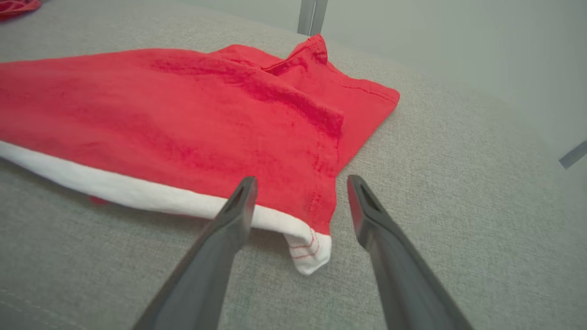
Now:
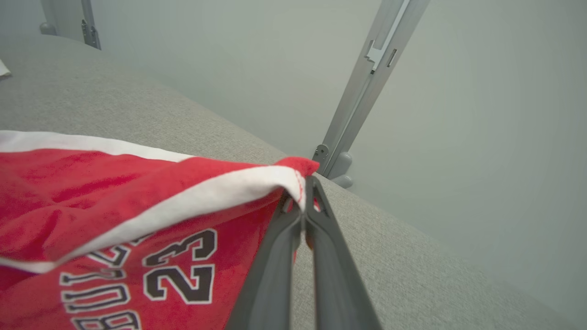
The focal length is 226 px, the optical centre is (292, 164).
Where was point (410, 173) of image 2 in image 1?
[381, 43]
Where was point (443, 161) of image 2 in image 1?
[405, 24]
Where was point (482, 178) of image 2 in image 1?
[436, 31]
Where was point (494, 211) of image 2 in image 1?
[448, 59]
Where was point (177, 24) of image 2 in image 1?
out of view
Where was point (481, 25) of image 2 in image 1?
out of view
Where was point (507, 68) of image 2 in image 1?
out of view
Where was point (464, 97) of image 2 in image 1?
out of view
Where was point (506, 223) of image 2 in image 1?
[459, 67]
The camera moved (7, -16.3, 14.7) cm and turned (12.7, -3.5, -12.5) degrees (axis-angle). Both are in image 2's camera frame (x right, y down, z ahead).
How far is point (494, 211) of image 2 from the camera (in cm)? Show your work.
In image 1: (448, 59)
Lens distortion: too large to triangulate
Estimated depth ≈ 50.8 cm
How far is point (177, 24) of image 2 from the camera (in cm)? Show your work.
In image 1: out of view, so can't triangulate
Estimated depth ≈ 63.4 cm
